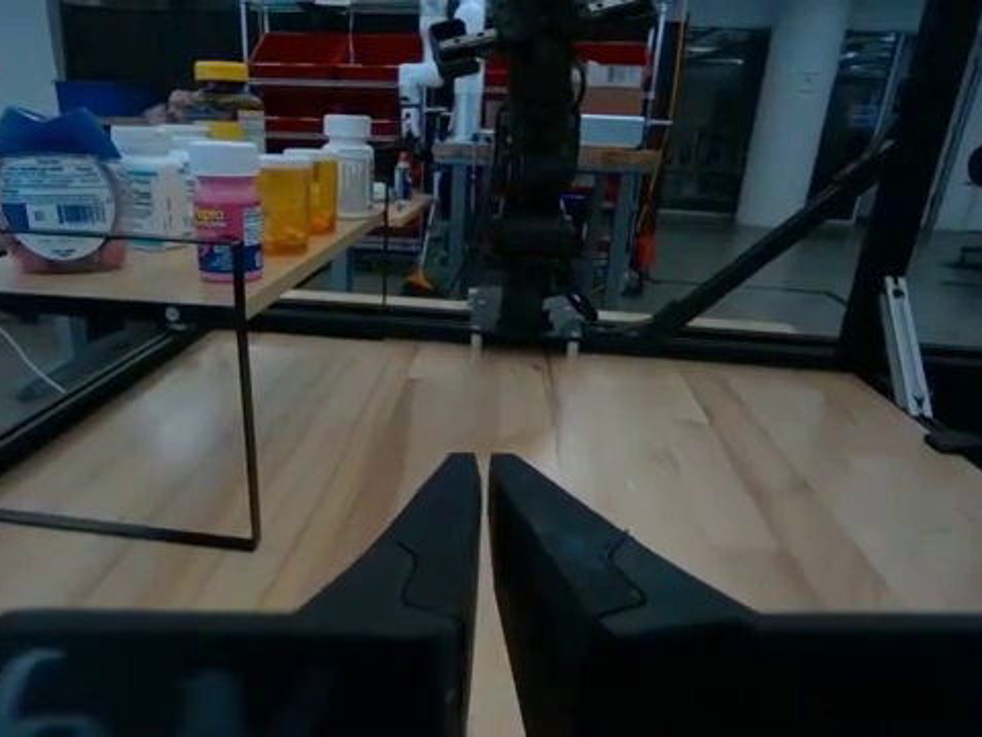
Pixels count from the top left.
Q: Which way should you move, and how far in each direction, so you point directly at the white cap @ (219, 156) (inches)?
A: 5.0 to the left; 1.7 up
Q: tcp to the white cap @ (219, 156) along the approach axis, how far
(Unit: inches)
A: 11.1
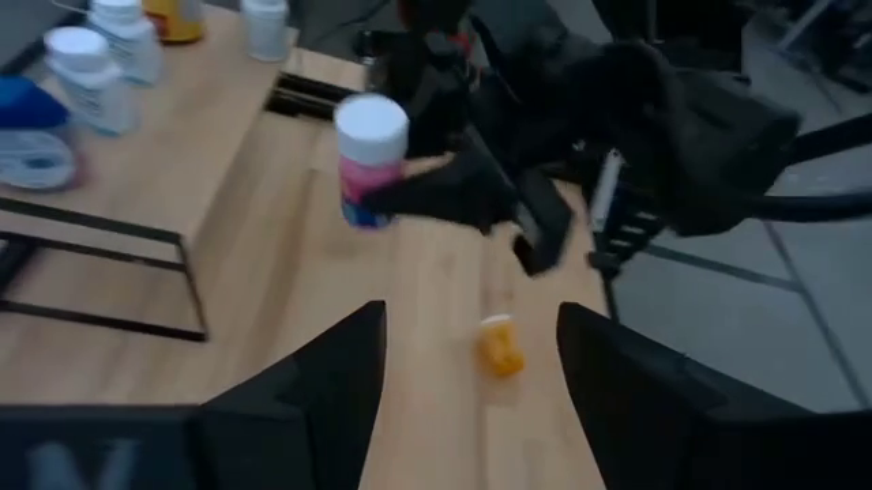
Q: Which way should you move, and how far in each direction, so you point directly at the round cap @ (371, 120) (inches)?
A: 1.8 to the left; 1.6 up
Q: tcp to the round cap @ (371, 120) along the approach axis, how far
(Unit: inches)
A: 5.9
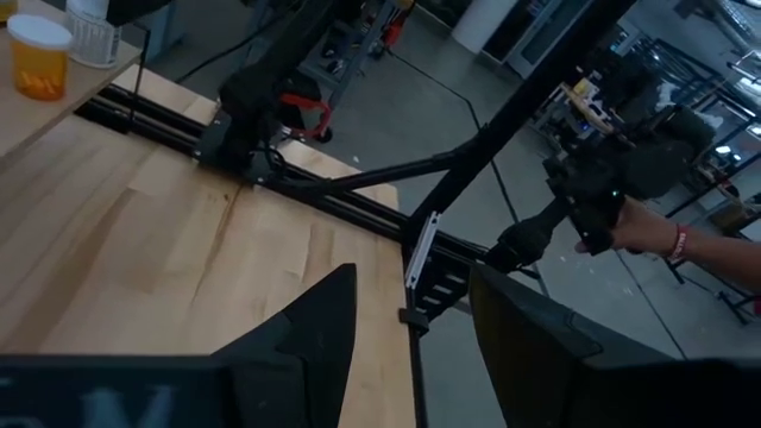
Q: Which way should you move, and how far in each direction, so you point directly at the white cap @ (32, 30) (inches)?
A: 13.0 to the left; 3.8 up
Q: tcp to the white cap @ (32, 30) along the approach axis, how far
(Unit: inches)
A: 11.3
